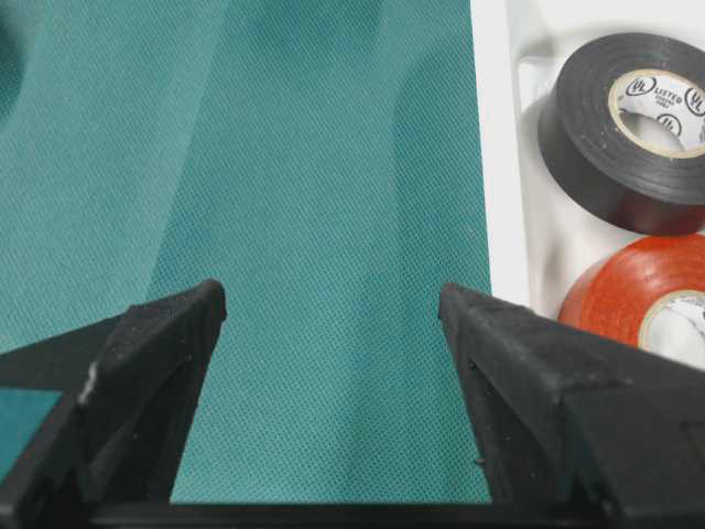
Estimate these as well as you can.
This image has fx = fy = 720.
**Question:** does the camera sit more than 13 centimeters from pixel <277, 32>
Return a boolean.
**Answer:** True

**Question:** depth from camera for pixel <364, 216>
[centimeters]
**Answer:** Approximately 24.2 centimeters

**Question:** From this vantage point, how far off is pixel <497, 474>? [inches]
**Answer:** Approximately 5.0 inches

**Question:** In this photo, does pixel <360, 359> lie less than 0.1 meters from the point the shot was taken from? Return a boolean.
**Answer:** False

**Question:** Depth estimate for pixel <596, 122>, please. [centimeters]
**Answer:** Approximately 22.3 centimeters

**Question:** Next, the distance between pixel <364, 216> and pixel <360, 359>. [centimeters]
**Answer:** Approximately 4.8 centimeters

